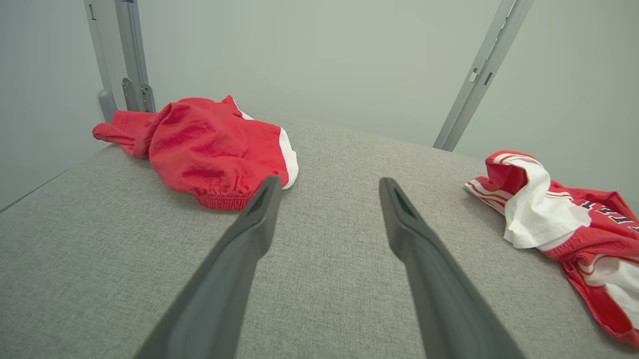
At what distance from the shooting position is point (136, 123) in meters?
0.348

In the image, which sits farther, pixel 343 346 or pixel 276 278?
pixel 276 278

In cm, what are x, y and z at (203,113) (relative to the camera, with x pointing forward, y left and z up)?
(24.1, 11.4, 5.9)

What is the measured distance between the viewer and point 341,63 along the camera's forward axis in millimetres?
688

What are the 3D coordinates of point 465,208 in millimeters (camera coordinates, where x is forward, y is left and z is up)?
(307, -186, -46)

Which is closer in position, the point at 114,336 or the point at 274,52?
the point at 114,336

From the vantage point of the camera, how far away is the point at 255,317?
17.2cm

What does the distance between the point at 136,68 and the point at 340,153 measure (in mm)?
772

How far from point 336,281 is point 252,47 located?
0.693 metres

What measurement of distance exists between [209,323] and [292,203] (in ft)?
0.670

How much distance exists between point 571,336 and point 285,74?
2.460 feet

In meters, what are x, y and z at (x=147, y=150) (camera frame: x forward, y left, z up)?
(0.259, 0.184, 0.024)

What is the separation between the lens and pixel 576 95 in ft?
2.145

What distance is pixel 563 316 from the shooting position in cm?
20.8

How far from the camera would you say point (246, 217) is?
3.32 inches

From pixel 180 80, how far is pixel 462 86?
2.782 feet

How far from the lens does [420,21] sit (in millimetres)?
615

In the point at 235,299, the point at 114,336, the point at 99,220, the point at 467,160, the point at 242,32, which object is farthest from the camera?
the point at 242,32

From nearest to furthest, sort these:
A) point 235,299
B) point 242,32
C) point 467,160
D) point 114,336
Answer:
point 235,299 → point 114,336 → point 467,160 → point 242,32

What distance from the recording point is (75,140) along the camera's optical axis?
60.7cm

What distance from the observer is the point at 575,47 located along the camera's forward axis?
59.6 cm

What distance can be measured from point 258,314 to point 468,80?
77.1 centimetres

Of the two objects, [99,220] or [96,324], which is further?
[99,220]
